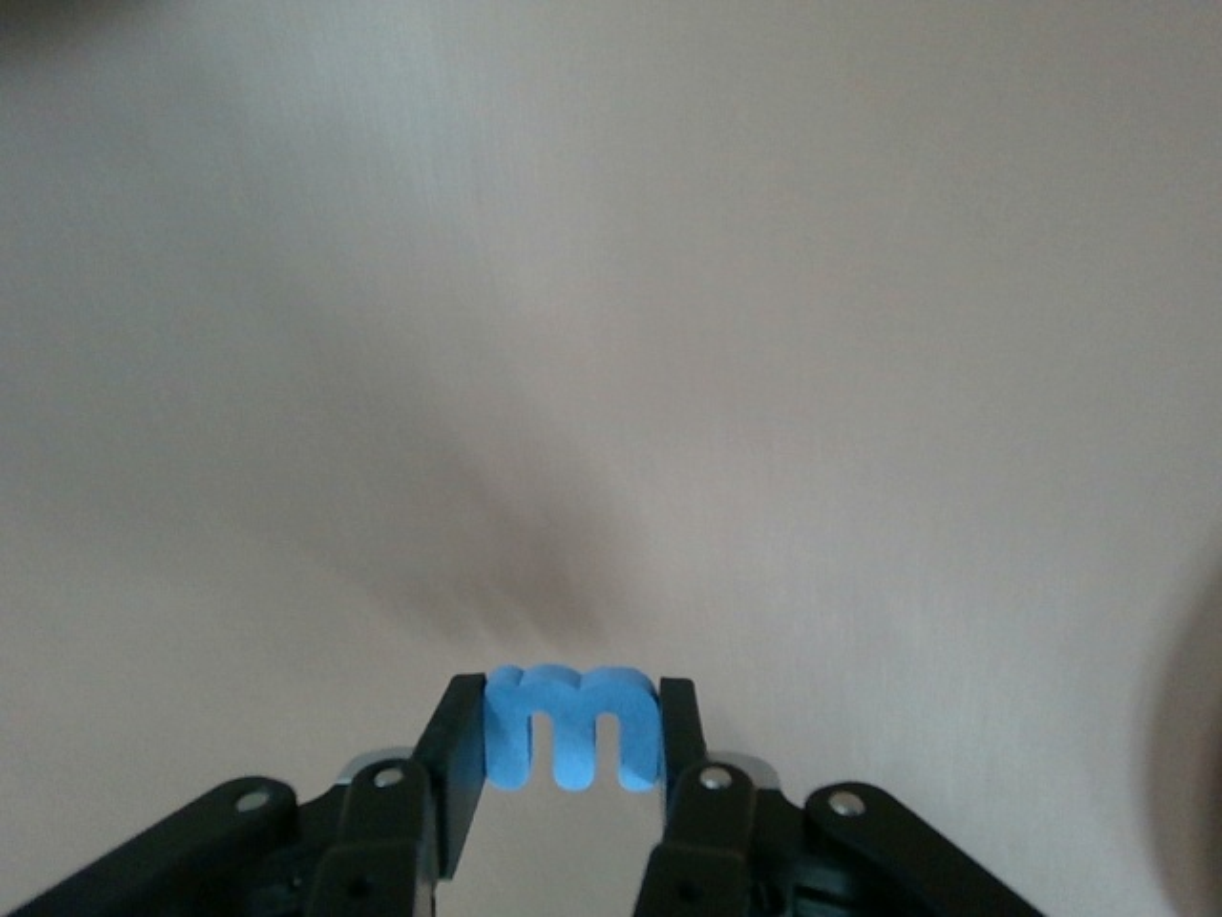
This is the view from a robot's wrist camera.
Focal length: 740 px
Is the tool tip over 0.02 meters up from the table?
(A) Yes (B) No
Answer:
(A)
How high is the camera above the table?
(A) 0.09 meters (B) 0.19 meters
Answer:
(B)
